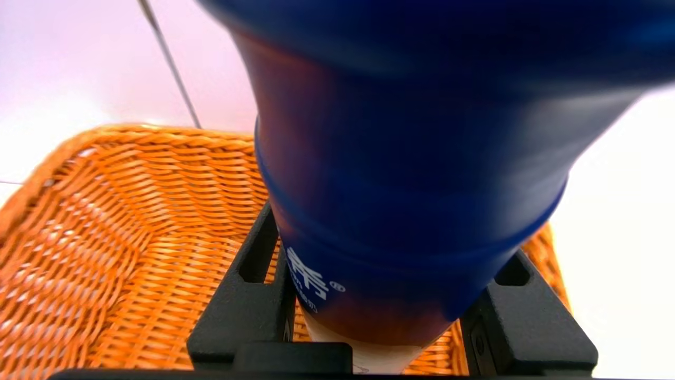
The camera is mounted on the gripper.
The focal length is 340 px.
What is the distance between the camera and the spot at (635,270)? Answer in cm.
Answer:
25.9
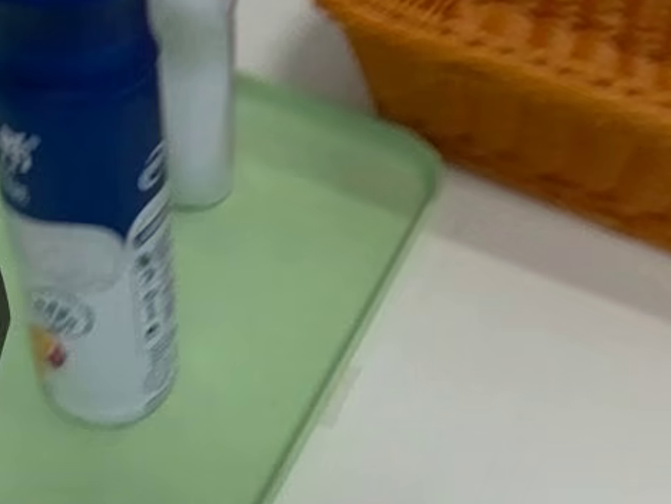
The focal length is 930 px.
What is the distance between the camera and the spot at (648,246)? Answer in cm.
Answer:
42.0
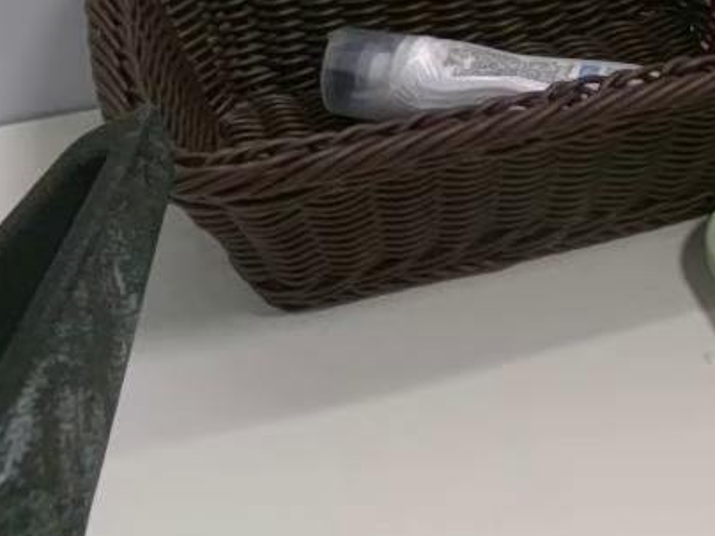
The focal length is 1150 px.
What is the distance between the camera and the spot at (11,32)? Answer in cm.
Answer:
52.8
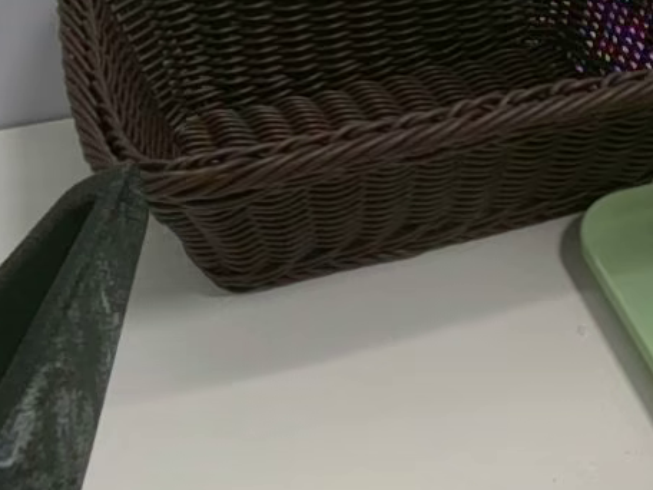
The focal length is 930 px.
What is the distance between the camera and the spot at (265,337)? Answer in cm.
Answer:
40.7
